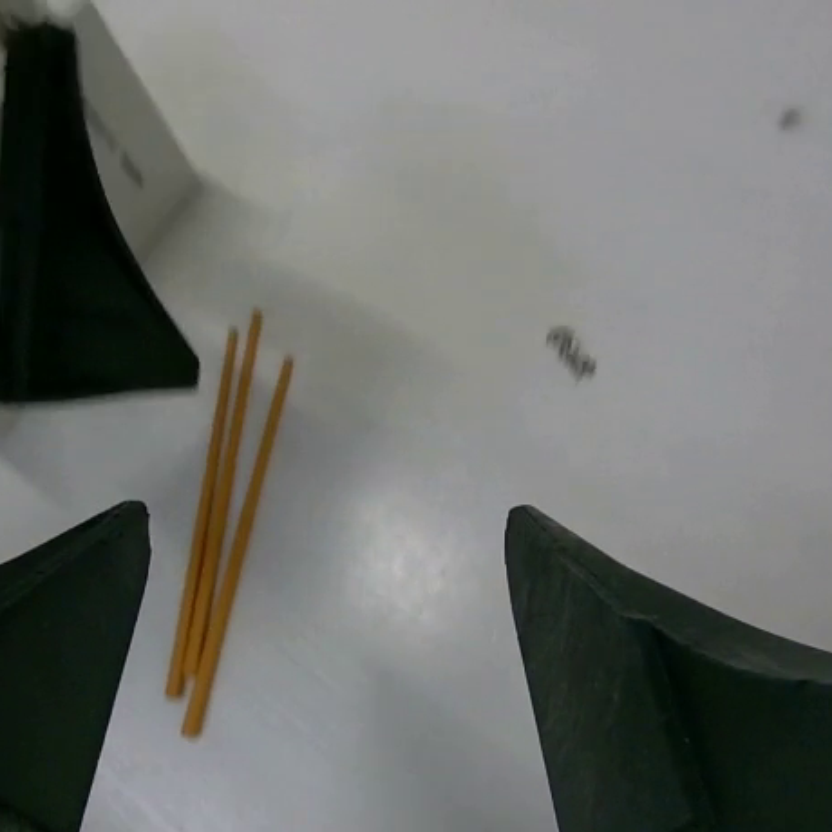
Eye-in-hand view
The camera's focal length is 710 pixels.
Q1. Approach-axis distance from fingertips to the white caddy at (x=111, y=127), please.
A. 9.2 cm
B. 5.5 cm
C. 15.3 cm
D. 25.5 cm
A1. D

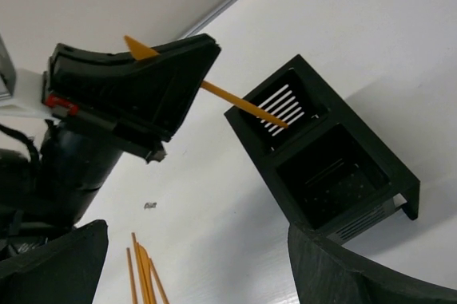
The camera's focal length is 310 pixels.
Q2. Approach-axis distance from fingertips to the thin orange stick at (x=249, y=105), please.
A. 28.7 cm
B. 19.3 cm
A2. B

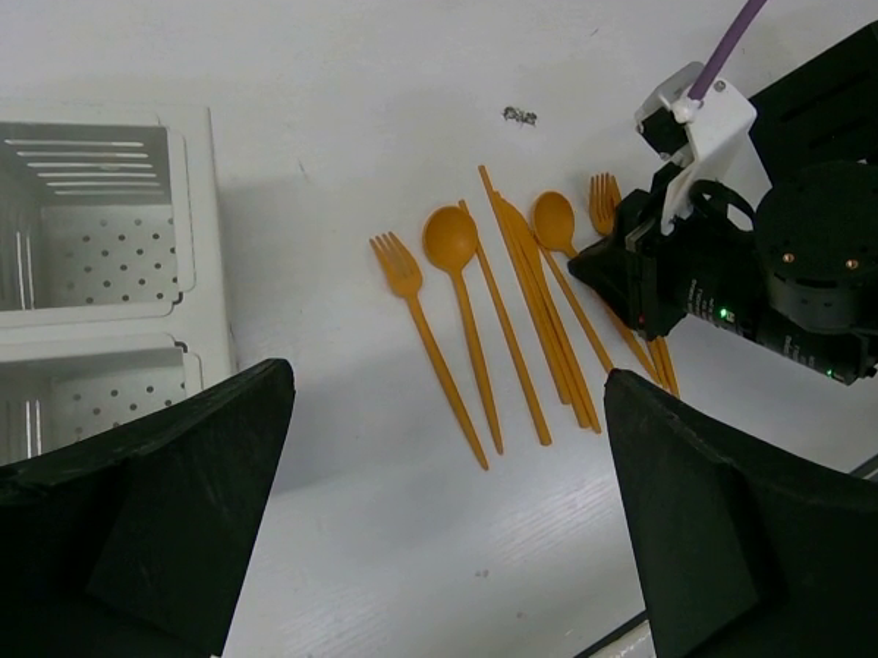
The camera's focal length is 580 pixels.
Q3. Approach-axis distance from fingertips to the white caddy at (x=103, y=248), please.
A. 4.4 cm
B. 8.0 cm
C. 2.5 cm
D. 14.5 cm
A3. D

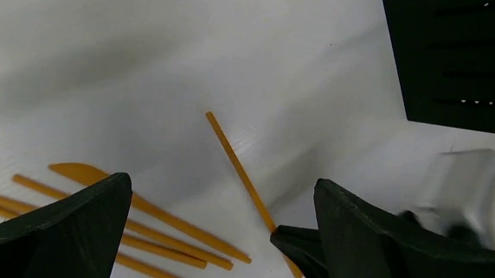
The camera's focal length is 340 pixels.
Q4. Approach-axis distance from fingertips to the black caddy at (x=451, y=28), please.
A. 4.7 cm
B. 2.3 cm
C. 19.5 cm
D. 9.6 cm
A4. C

